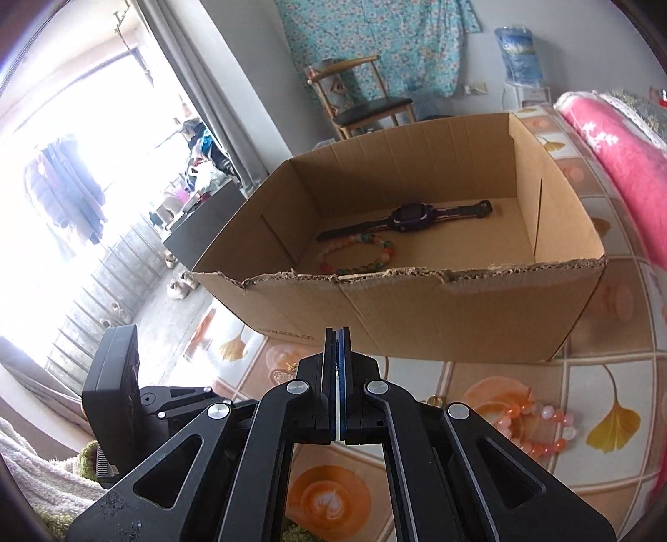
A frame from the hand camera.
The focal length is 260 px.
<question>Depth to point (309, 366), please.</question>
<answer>9.1 centimetres</answer>
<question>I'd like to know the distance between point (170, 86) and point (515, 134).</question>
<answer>279.0 centimetres</answer>
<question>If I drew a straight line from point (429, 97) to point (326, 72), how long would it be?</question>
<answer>73.1 centimetres</answer>
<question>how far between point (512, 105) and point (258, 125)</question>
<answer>163.1 centimetres</answer>
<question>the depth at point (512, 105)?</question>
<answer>107.7 centimetres</answer>
